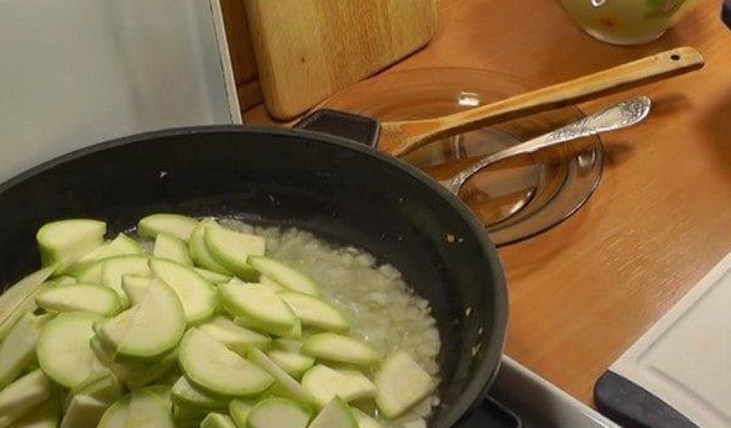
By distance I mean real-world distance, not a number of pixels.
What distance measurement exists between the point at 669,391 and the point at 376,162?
0.87 ft

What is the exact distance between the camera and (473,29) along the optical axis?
1.15 meters

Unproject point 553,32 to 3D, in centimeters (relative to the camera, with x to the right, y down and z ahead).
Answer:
(21, -20, 114)

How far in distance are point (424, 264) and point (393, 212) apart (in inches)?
1.9

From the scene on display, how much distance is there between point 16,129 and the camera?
2.39 feet

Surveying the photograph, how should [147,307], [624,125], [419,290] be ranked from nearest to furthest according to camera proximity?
[147,307] → [419,290] → [624,125]

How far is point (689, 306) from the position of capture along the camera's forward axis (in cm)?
78

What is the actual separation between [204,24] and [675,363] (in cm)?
44

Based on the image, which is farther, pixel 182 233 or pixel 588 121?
pixel 588 121

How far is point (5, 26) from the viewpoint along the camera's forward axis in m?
0.68

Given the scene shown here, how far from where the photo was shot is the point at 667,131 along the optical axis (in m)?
0.98

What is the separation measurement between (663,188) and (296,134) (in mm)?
354

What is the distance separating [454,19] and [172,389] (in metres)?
0.69

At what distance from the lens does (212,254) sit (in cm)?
73

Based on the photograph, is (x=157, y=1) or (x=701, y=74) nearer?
(x=157, y=1)

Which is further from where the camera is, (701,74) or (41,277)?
(701,74)

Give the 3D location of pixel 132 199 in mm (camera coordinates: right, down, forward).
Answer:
(-182, -11, 785)

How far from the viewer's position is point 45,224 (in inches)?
29.4

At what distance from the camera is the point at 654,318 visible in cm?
78

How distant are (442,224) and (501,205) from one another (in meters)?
0.19

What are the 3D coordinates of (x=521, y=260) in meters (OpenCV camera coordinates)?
(0.13, 0.04, 0.85)

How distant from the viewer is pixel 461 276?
0.70 metres

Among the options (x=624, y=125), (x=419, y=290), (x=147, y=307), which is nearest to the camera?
(x=147, y=307)
